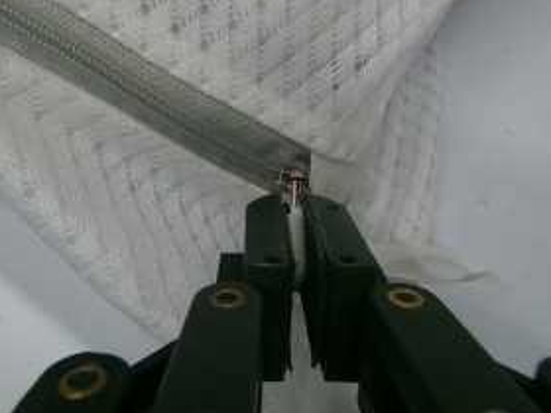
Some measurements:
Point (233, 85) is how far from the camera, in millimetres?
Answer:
Roughly 114 millimeters from the viewpoint.
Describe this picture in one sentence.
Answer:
A black two-fingered gripper is gripping the zipper pull of a white mesh bag lying on a pale surface.
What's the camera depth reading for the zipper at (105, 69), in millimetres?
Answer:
Depth: 123 millimeters.
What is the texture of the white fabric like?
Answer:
Open mesh with small holes
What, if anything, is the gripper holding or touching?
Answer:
A zipper pull
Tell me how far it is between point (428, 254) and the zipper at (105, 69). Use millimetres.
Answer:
That's roughly 110 millimeters.
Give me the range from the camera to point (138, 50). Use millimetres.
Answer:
Somewhere near 118 millimeters.
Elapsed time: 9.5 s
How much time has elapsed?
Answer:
The elapsed time is 9.5 seconds.
